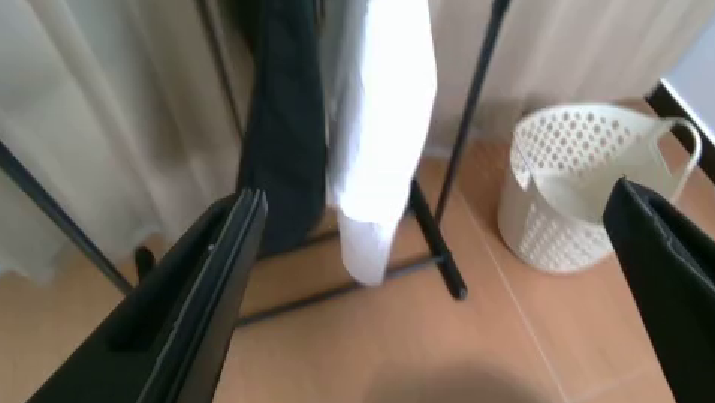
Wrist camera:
**Find the distance between the surface at (x=425, y=385) and the camera. Measure in meters. Reply in plain English.**
Close to 1.14 meters.

**In this picture, how far from the camera is the surface at (x=575, y=283) (meters)? Reply in plain English.**
Around 1.28 meters.

**For the log: distance between the surface at (x=609, y=268) and the surface at (x=341, y=357) (meters)? Reply in plain English.**
It's about 0.79 meters.

**Please verify whether the lens is less than 2 meters from the surface at (x=39, y=354).**
yes

